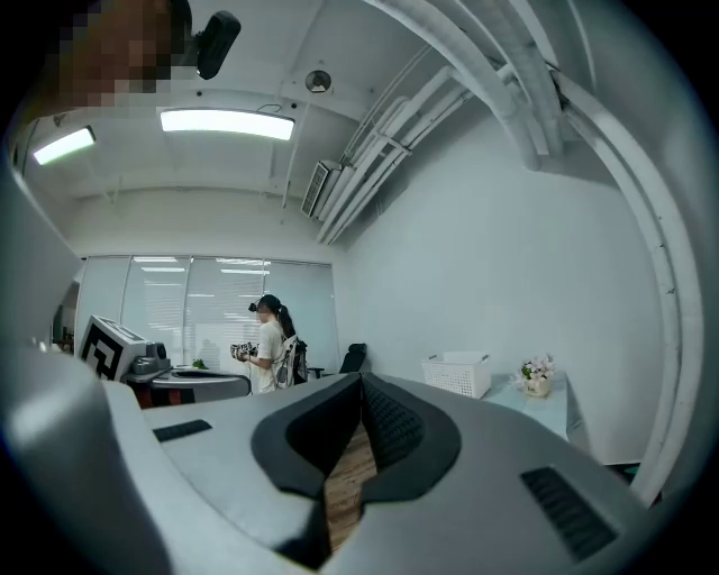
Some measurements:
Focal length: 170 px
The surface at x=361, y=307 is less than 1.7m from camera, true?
no
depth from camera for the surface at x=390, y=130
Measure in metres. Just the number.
1.15
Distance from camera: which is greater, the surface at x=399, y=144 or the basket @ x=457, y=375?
surface at x=399, y=144
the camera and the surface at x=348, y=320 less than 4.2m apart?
yes
